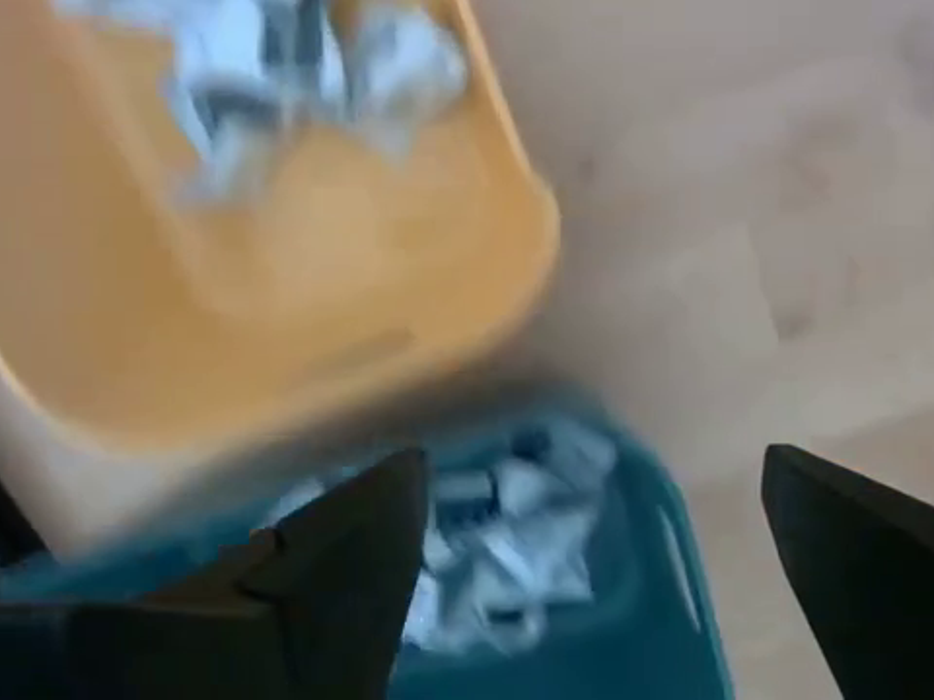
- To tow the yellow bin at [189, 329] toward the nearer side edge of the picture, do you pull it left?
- yes
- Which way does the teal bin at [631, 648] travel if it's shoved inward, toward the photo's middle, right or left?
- left
